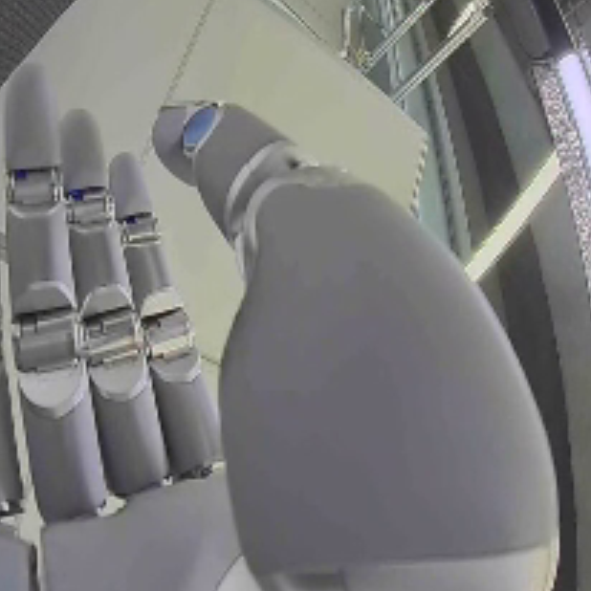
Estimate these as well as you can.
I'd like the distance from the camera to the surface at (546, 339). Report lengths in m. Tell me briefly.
The surface at (546, 339) sits about 1.64 m away.
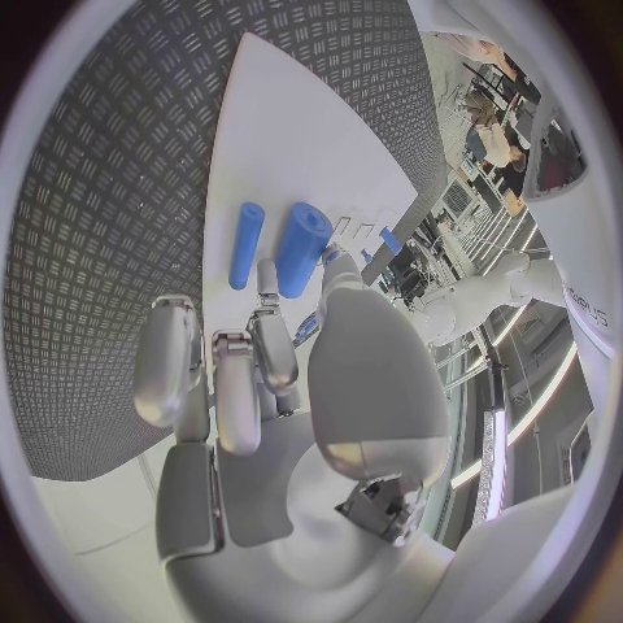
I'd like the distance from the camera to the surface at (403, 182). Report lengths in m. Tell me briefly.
The surface at (403, 182) sits about 0.21 m away.
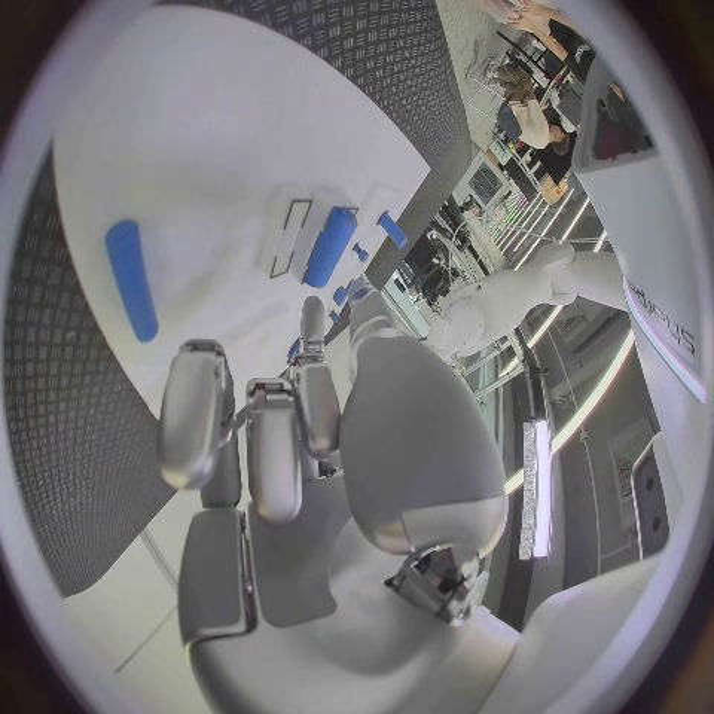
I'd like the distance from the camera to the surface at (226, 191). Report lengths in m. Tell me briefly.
The surface at (226, 191) sits about 0.08 m away.
